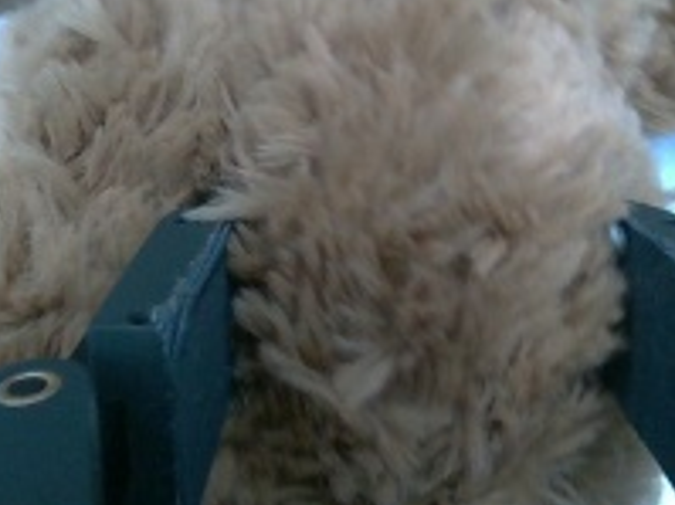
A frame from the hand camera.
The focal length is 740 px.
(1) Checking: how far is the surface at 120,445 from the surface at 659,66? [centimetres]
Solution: 13.5 centimetres.
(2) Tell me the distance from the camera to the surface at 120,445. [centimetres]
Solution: 7.0 centimetres.
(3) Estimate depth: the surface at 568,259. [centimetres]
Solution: 8.6 centimetres.
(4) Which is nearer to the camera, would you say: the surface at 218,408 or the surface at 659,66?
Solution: The surface at 218,408.
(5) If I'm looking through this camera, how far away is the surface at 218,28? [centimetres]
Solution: 9.7 centimetres.
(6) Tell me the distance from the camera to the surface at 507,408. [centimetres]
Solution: 8.5 centimetres.
